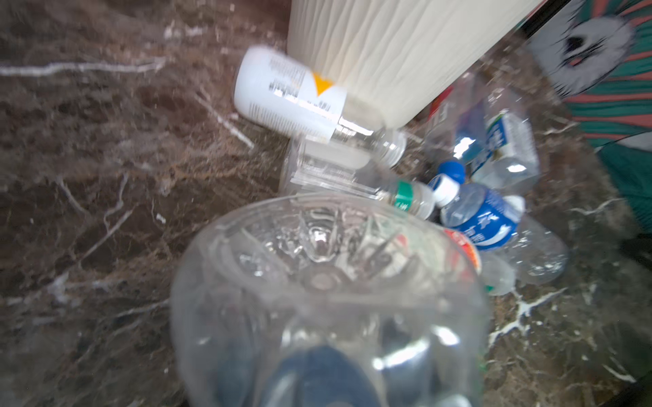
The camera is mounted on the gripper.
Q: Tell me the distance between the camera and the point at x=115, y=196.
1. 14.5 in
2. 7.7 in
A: 2. 7.7 in
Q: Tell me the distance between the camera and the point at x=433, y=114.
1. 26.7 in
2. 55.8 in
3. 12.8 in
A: 3. 12.8 in
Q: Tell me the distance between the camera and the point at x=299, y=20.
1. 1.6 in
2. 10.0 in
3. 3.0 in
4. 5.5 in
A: 2. 10.0 in
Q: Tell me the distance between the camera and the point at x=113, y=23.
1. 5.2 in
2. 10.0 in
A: 2. 10.0 in
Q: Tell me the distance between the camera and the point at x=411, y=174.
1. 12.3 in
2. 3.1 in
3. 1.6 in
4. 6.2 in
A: 1. 12.3 in
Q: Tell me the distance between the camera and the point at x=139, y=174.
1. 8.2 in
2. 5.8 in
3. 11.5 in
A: 1. 8.2 in
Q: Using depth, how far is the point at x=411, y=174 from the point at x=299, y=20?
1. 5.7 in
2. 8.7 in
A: 2. 8.7 in
